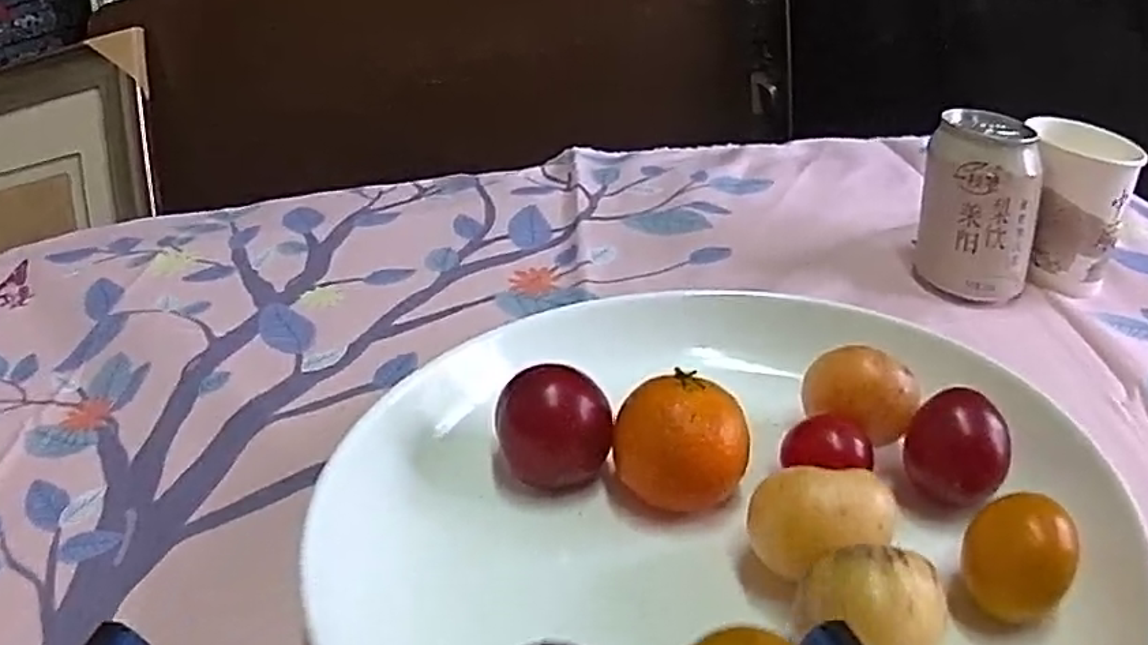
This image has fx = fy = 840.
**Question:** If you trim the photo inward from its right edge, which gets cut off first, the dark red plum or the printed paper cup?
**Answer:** the printed paper cup

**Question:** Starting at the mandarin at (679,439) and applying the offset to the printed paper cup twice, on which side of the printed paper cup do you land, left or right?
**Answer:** right

